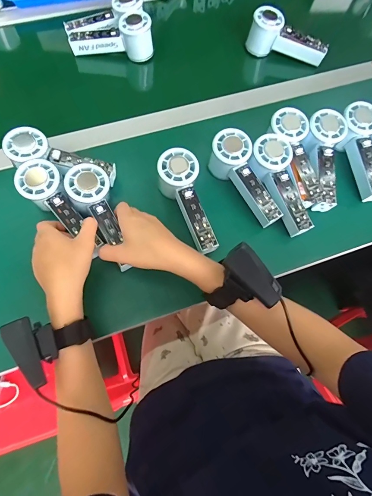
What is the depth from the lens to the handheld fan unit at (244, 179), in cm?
43.9
